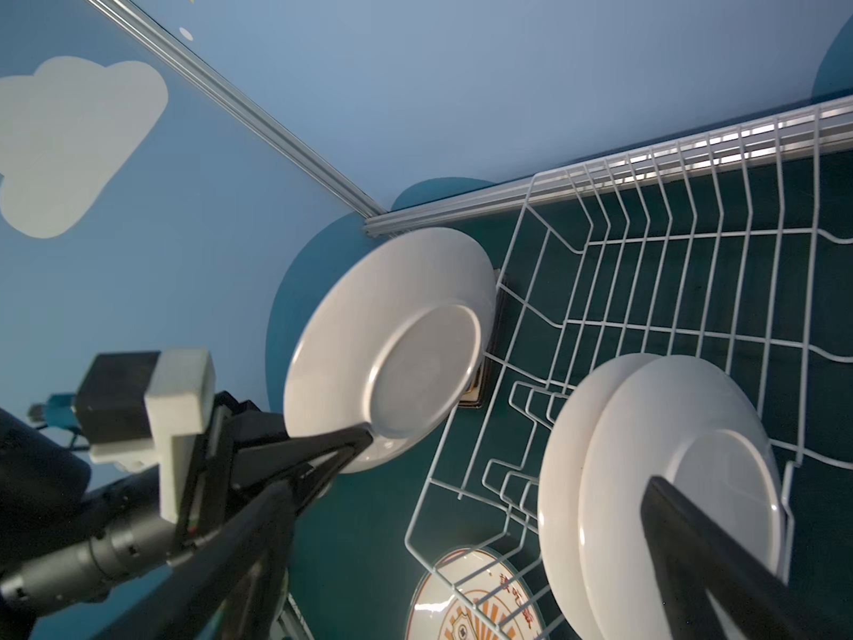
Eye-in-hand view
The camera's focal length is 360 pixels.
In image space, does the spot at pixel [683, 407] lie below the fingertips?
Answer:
No
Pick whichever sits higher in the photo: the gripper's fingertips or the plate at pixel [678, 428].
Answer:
The plate at pixel [678, 428]
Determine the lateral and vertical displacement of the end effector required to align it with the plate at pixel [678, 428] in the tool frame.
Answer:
Right: 144 mm and down: 90 mm
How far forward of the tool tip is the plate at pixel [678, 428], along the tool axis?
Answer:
106 mm
